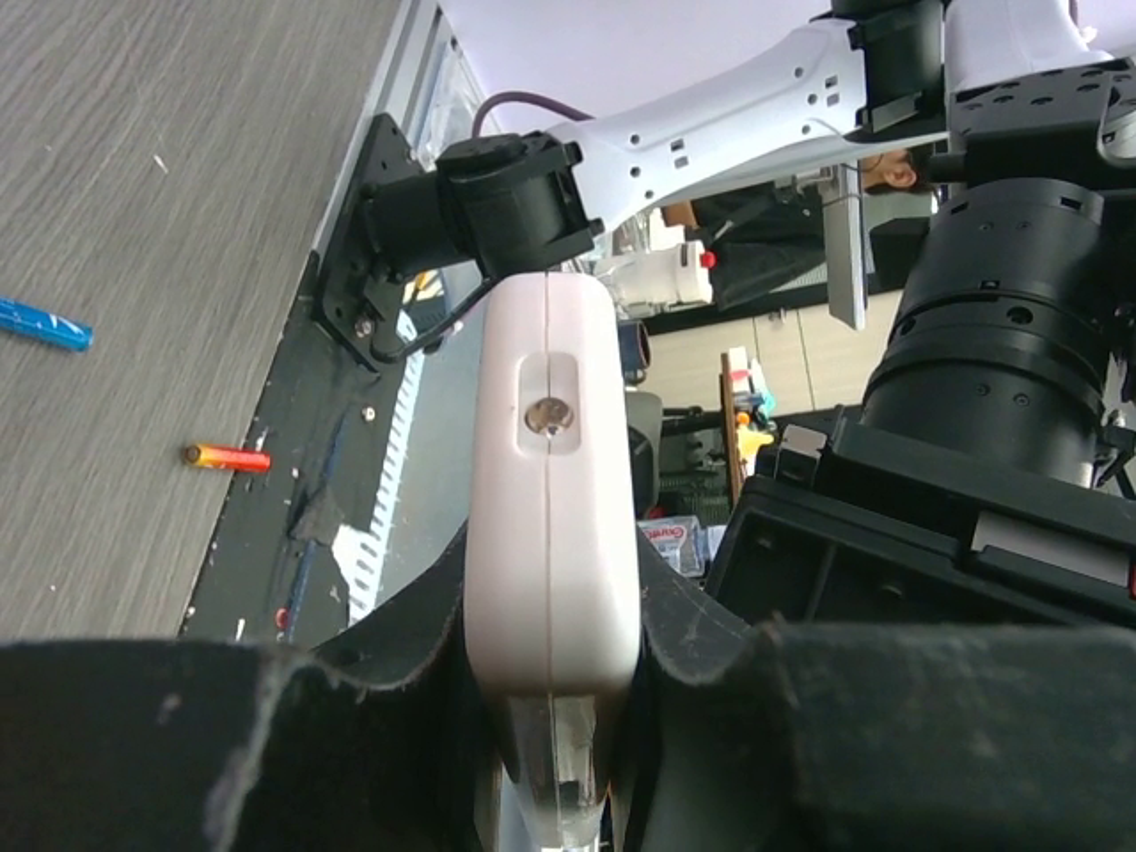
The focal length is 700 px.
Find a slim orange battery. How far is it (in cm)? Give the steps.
Position in the image: (215, 457)
Endpoints: (183, 453), (270, 462)
Size in the image = √((270 − 183)² + (462 − 453)²) = 87 px
Real size ≈ 4.2 cm
Depth = focal length × real size ÷ size in the image = 700 × 4.2 ÷ 87 = 33.8 cm
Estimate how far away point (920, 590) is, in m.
0.15
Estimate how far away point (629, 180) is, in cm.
42.1
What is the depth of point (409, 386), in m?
0.50
